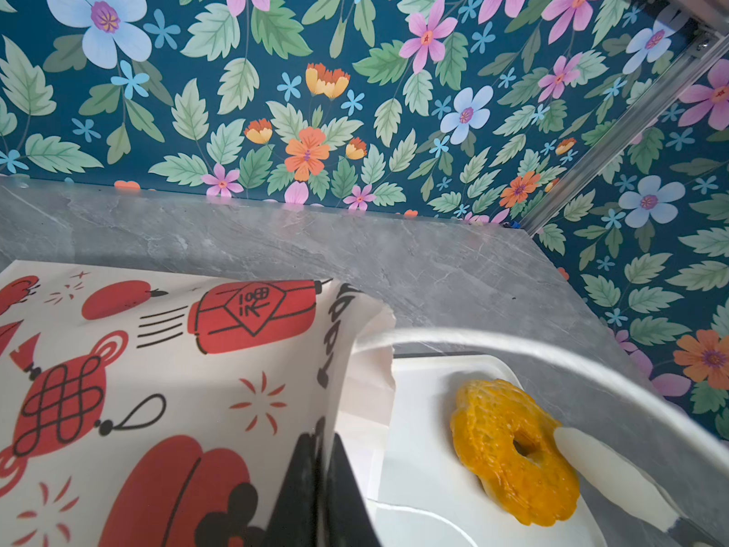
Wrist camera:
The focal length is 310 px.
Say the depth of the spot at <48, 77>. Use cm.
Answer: Approx. 28.6 centimeters
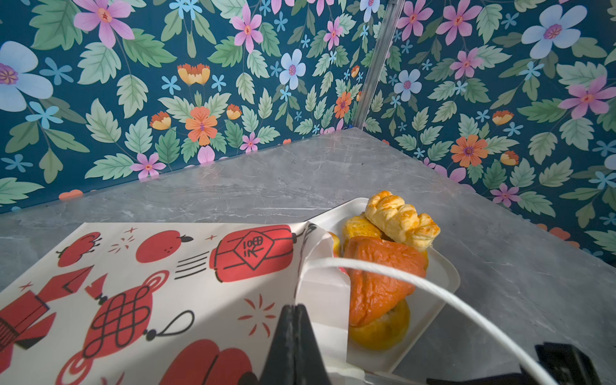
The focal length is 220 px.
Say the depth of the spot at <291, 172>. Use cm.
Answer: Approx. 52.6 centimeters
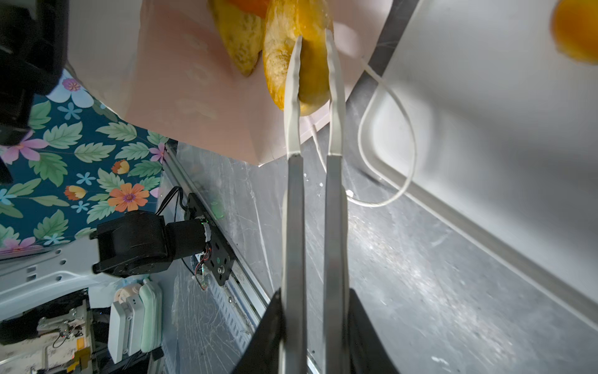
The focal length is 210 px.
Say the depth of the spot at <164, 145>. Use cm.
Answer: Approx. 59.3 centimeters
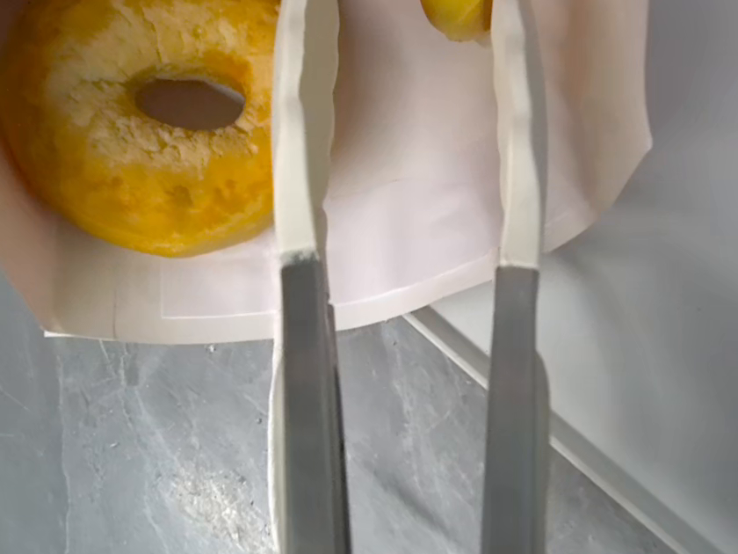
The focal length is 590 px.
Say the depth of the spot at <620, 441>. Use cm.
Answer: Approx. 20.5 centimeters
